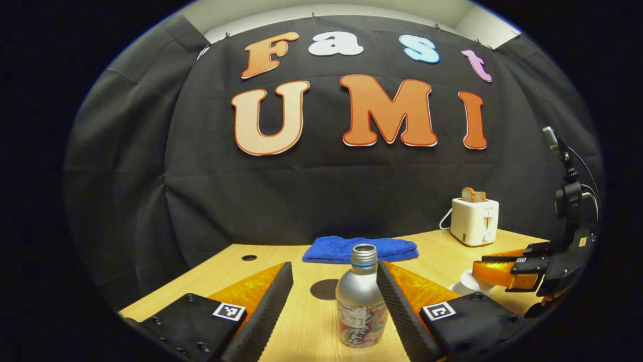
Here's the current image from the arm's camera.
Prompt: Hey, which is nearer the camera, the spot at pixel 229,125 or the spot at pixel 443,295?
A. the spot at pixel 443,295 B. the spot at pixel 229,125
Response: A

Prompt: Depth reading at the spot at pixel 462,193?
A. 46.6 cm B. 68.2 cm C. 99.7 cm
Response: A

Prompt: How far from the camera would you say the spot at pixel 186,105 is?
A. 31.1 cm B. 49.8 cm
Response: B

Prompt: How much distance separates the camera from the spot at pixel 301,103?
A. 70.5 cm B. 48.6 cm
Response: B

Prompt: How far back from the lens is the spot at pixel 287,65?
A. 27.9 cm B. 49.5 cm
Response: B

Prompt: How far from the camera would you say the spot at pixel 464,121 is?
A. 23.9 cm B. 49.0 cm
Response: B

